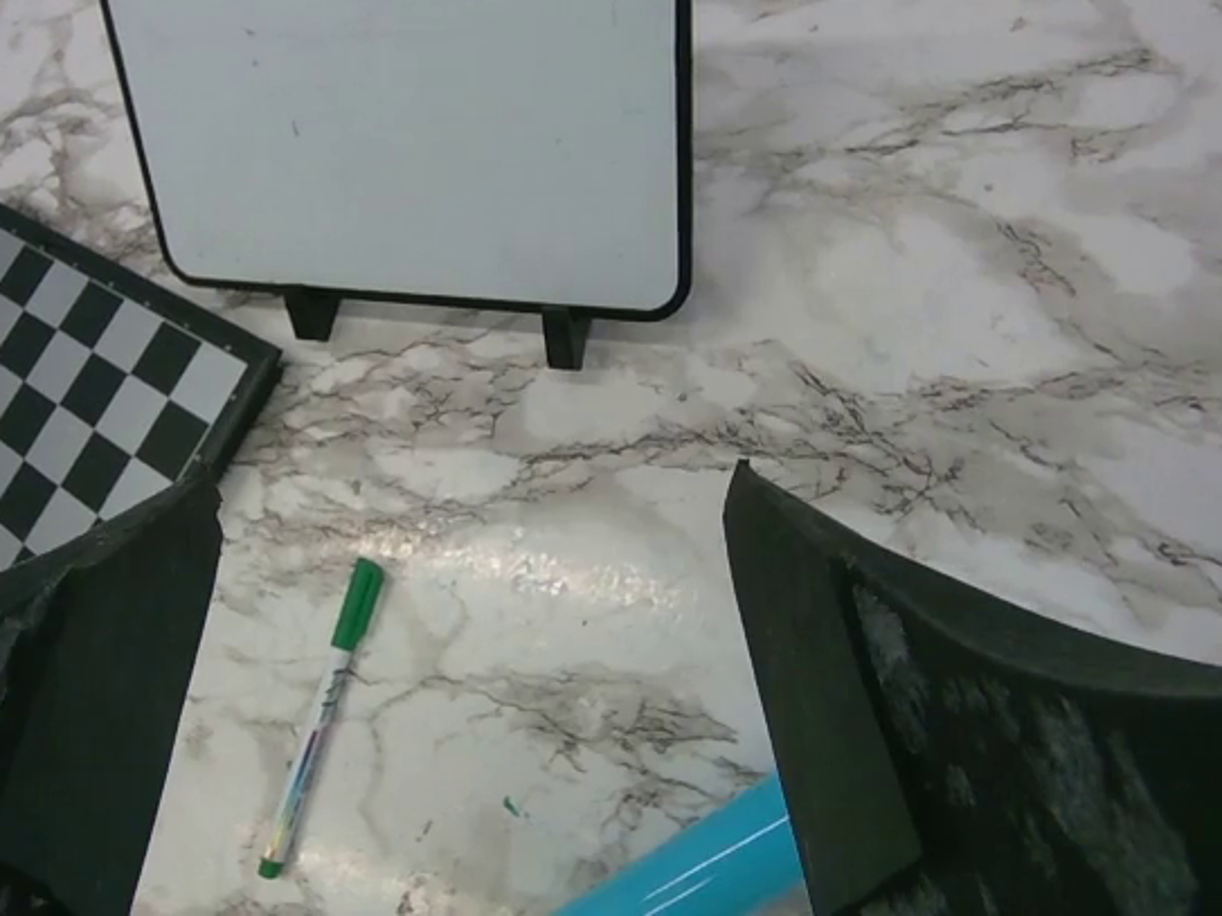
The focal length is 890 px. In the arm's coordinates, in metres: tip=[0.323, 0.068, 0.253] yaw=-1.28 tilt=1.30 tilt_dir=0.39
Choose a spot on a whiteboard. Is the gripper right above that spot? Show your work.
Whiteboard: pixel (403, 50)
Spot straight below the gripper: (706, 649)
Offset right in the image ≈ -0.086 m
Offset up in the image ≈ 0.241 m
Image right, in the arm's axes = (cos(yaw), sin(yaw)) = (cos(-1.28), sin(-1.28)) = (0.287, -0.958)
Image up, in the arm's axes = (-sin(yaw), cos(yaw)) = (0.958, 0.287)
Move = offset right · image right + offset up · image up = -0.086 · (0.287, -0.958) + 0.241 · (0.958, 0.287) = (0.206, 0.152) m
Target = tip + move = (0.323, 0.068) + (0.206, 0.152) = (0.529, 0.220) m
Length of the move = √(0.206² + 0.152²) = 0.256 m
Lined up (within 0.02 m)? 0.256 ≥ 0.02, so no
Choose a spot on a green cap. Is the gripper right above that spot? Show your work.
Green cap: pixel (363, 590)
Spot straight below the gripper: (706, 649)
Offset right in the image ≈ -0.152 m
Offset up in the image ≈ 0.034 m
Image right, in the arm's axes = (cos(yaw), sin(yaw)) = (cos(-1.28), sin(-1.28)) = (0.287, -0.958)
Image up, in the arm's axes = (-sin(yaw), cos(yaw)) = (0.958, 0.287)
Move = offset right · image right + offset up · image up = -0.152 · (0.287, -0.958) + 0.034 · (0.958, 0.287) = (-0.011, 0.155) m
Target = tip + move = (0.323, 0.068) + (-0.011, 0.155) = (0.312, 0.223) m
Length of the move = √((-0.011)² + 0.155²) = 0.155 m
Lined up (within 0.02 m)? 0.155 ≥ 0.02, so no
